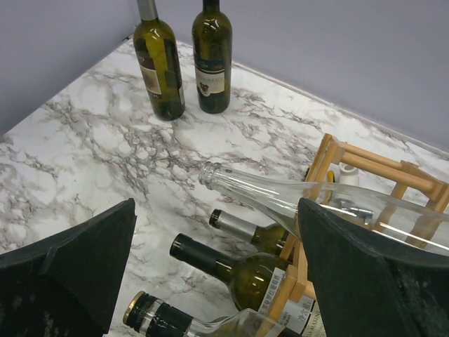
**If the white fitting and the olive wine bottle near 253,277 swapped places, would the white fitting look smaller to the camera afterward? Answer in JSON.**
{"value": "no"}

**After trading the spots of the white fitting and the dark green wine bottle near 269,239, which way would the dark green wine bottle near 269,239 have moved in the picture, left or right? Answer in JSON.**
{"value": "right"}

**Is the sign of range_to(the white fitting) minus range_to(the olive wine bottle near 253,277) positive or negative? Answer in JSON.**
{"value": "positive"}

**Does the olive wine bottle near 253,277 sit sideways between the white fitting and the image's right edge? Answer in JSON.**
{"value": "no"}

